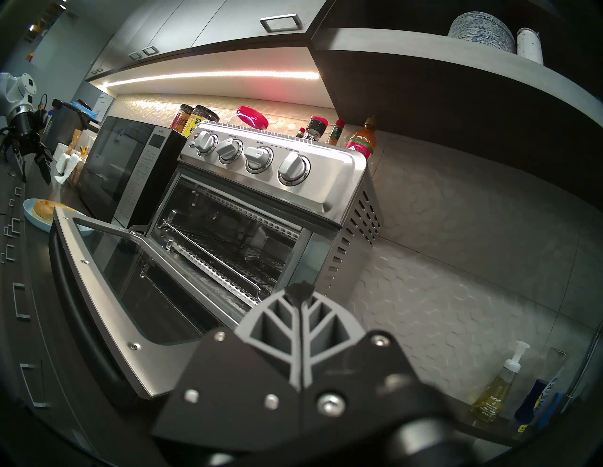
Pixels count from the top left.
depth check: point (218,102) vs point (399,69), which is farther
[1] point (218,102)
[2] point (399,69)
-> 1
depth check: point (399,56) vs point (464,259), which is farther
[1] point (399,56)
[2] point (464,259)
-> 2
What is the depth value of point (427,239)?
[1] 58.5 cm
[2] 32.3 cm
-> 1
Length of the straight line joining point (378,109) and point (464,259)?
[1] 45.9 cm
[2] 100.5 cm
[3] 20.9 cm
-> 1
